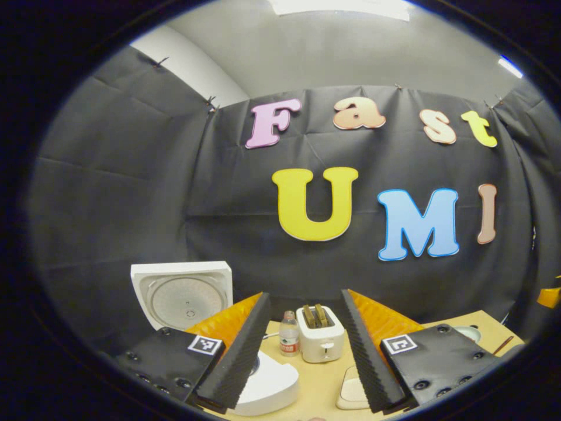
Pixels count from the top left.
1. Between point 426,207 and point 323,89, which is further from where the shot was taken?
point 323,89
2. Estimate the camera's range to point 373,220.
approximately 26.2 in
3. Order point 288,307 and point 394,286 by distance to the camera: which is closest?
point 394,286
